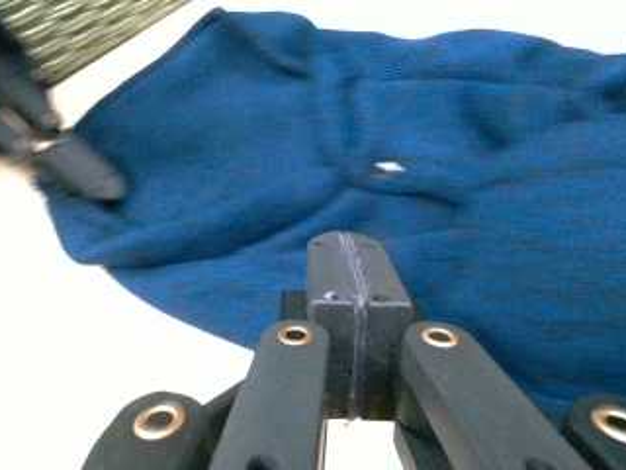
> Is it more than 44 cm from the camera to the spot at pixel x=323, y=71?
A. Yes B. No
B
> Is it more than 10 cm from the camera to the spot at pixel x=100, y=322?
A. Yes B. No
A
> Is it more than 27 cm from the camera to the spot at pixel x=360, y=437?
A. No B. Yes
A
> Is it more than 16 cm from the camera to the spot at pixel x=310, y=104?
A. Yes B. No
A
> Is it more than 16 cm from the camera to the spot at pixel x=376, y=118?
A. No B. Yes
B
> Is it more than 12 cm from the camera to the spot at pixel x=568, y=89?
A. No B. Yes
B
